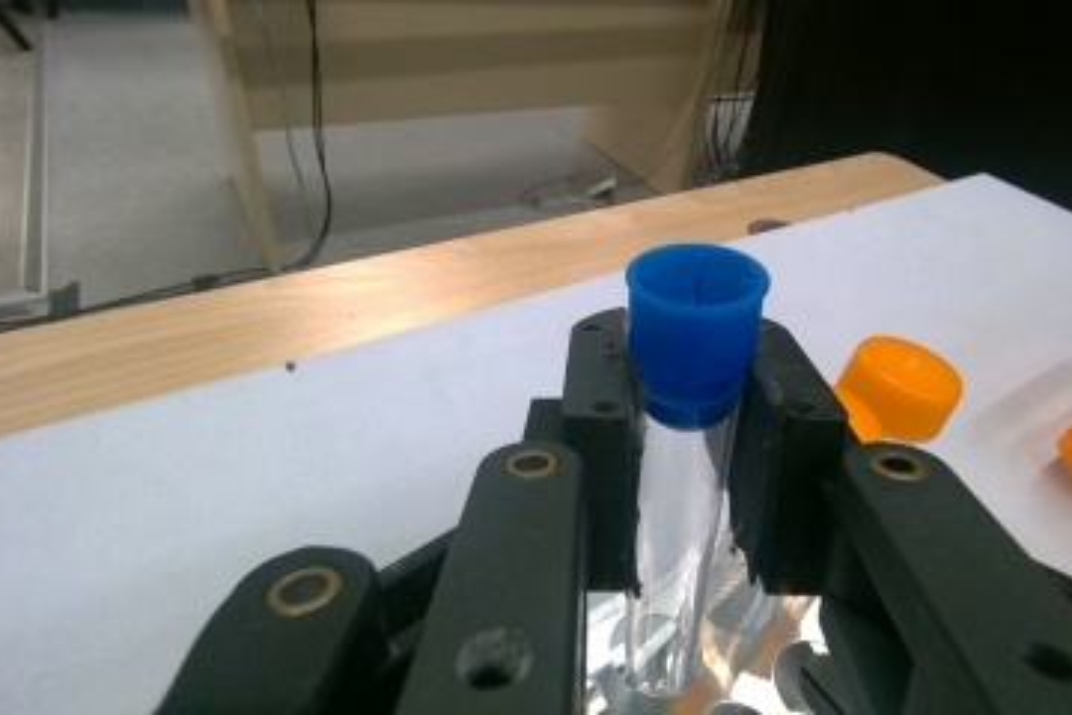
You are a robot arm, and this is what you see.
- estimated width of the orange-capped tube seen at (903, 379): 2.0 cm
- the blue-capped tube seen at (692, 350) camera distance: 8.4 cm
- the blue-capped tube seen at (692, 350) distance from the orange-capped tube seen at (903, 379): 5.7 cm
- viewer distance to the orange-capped tube seen at (903, 379): 12.0 cm
